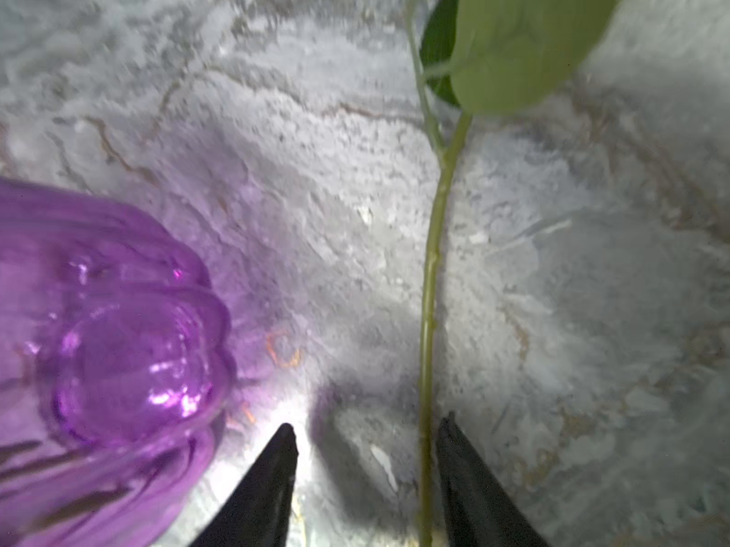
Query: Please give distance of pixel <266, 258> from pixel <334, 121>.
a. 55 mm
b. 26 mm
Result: a
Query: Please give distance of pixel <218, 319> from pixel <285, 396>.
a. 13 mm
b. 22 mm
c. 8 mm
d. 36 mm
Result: d
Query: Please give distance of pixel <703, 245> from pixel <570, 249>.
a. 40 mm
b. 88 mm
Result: a
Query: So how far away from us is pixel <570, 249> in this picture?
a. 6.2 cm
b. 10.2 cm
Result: b
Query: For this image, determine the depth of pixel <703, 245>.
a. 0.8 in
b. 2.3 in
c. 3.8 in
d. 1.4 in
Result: c
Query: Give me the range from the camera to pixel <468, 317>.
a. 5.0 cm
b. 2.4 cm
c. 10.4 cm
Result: c
